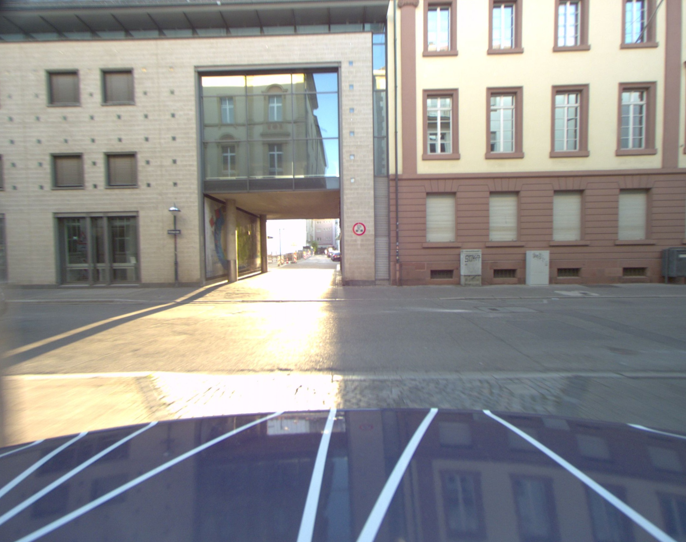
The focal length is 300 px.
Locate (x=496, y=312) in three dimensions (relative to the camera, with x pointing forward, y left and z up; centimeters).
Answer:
(890, -442, -120)

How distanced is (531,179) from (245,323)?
12.7 m

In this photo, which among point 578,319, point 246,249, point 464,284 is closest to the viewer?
point 578,319

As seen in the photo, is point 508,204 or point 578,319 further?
point 508,204

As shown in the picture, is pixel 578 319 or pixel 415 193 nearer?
pixel 578 319

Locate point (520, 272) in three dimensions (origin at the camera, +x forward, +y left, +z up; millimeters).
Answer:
(13033, -7509, -64)

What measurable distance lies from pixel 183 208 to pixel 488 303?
12.8m

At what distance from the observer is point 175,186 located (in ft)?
42.7

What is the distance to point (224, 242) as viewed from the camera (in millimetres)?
15498

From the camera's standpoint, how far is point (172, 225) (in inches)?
503

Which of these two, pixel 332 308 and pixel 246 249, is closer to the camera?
pixel 332 308

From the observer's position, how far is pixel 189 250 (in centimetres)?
1286

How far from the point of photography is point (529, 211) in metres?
12.8

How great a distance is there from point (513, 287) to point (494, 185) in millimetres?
4381

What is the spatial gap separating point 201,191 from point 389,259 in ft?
28.8

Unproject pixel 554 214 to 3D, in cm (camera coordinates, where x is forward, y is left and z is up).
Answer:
(1297, -894, 243)

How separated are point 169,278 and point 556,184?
17136 millimetres

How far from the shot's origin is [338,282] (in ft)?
50.9

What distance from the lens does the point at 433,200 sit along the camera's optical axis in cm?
1300

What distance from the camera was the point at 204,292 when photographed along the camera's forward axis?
1257cm

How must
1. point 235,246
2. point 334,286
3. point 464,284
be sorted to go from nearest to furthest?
point 464,284 → point 334,286 → point 235,246

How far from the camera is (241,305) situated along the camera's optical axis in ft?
34.2

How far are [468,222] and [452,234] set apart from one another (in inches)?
31.3
